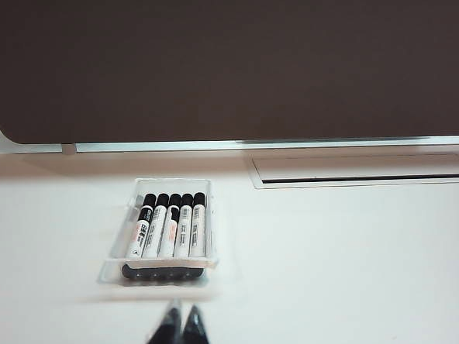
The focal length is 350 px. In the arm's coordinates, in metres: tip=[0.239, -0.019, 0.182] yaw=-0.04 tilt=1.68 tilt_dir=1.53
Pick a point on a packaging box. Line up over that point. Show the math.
Packaging box: pixel (118, 260)
Spot straight below the gripper: below the picture
Gap right in the picture ≈ -0.083 m
Gap up in the picture ≈ 0.195 m
Picture right, in the arm's axes = (cos(yaw), sin(yaw)) = (cos(-0.04), sin(-0.04)) = (0.999, -0.040)
Picture up, in the arm's axes = (-sin(yaw), cos(yaw)) = (0.040, 0.999)
Move = gap right · picture right + gap up · picture up = -0.083 · (0.999, -0.040) + 0.195 · (0.040, 0.999) = (-0.075, 0.198) m
Target = tip + move = (0.239, -0.019) + (-0.075, 0.198) = (0.164, 0.179) m
Length of the move = √((-0.075)² + 0.198²) = 0.212 m
Already lined up (within 0.02 m)? 0.212 ≥ 0.02, so no
